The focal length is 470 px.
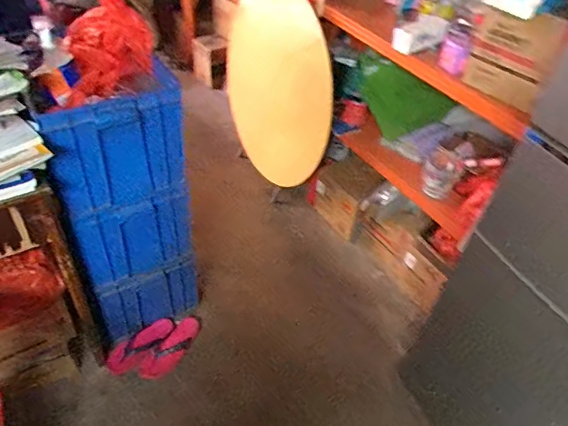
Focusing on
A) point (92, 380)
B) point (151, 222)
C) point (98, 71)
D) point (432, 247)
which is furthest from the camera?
point (432, 247)

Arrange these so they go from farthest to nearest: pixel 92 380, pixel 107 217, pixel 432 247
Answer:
1. pixel 432 247
2. pixel 92 380
3. pixel 107 217

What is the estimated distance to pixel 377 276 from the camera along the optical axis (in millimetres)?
2082

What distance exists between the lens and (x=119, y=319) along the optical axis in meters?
1.584

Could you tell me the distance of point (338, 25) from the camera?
75.42 inches

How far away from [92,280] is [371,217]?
3.842ft

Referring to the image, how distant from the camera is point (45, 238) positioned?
1195 millimetres

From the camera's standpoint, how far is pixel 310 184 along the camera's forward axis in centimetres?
235.1

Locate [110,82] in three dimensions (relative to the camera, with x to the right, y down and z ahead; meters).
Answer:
(-0.464, -0.350, 1.243)

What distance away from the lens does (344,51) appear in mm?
1977

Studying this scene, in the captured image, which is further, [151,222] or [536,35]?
[151,222]

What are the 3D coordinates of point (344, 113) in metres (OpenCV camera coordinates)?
(0.251, -0.412, 1.945)

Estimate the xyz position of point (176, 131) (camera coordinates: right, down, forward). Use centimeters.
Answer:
(-29.6, -22.5, 128.5)

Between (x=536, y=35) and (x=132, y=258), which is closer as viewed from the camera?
(x=536, y=35)

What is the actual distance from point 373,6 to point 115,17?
96.9 cm

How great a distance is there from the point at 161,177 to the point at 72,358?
2.426 ft

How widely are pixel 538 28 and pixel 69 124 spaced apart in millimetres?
1186

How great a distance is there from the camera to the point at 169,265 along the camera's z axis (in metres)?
1.591

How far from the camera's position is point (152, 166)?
4.311 ft

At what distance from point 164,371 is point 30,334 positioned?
46.7cm

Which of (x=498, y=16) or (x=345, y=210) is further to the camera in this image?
(x=345, y=210)

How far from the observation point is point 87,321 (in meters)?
1.571

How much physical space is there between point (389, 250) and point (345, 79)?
753 mm
